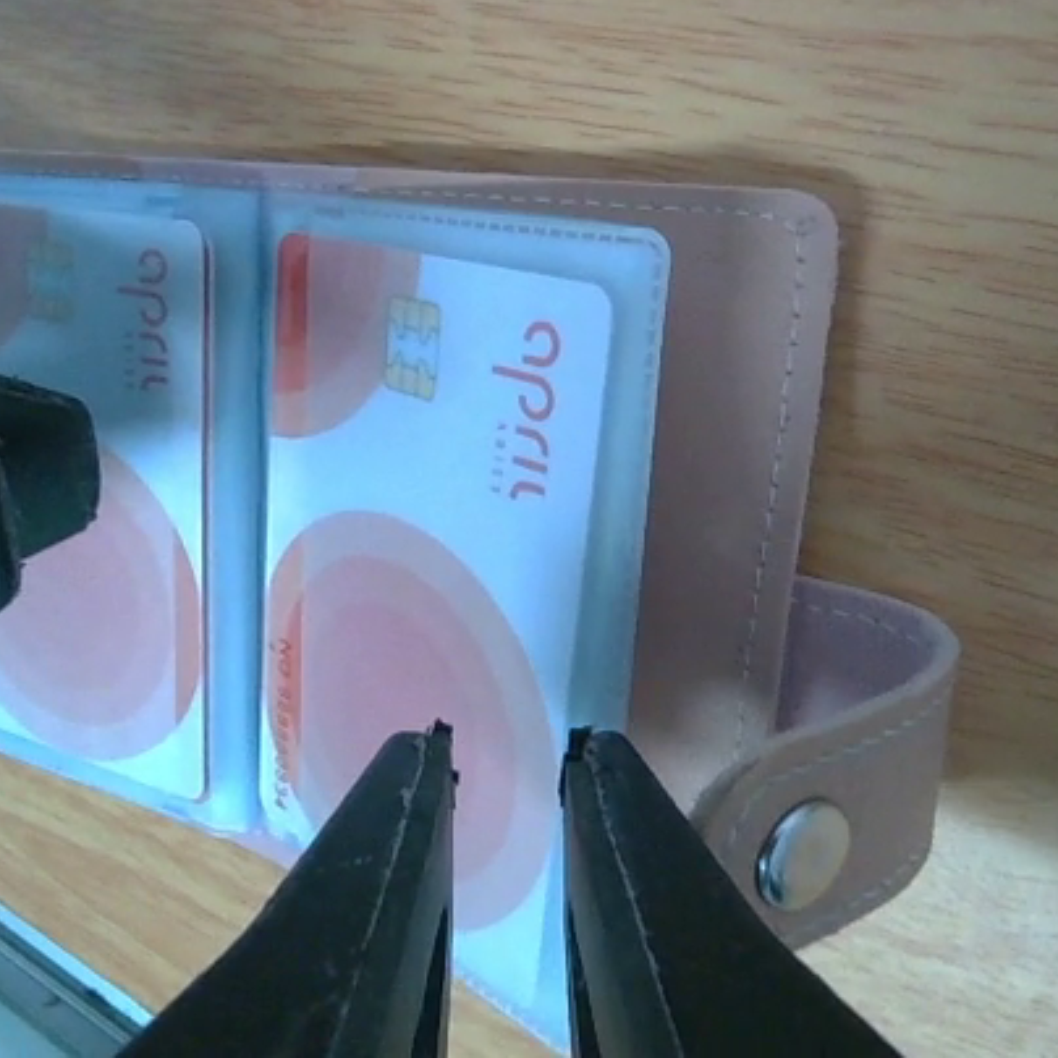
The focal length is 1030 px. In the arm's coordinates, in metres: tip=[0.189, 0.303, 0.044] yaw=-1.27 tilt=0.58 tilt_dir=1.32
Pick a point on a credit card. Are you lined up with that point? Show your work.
Credit card: at (74, 299)
Where the gripper would land: (592, 711)
Error right in the picture ≈ -0.079 m
Error up in the picture ≈ 0.043 m
Picture right, in the arm's axes = (cos(yaw), sin(yaw)) = (cos(-1.27), sin(-1.27)) = (0.296, -0.955)
Picture up, in the arm's axes = (-sin(yaw), cos(yaw)) = (0.955, 0.296)
Move = error right · picture right + error up · picture up = -0.079 · (0.296, -0.955) + 0.043 · (0.955, 0.296) = (0.018, 0.088) m
Target = tip + move = (0.189, 0.303) + (0.018, 0.088) = (0.207, 0.391) m
Distance to move = √(0.018² + 0.088²) = 0.090 m
Lined up (within 0.02 m)? 0.090 ≥ 0.02, so no
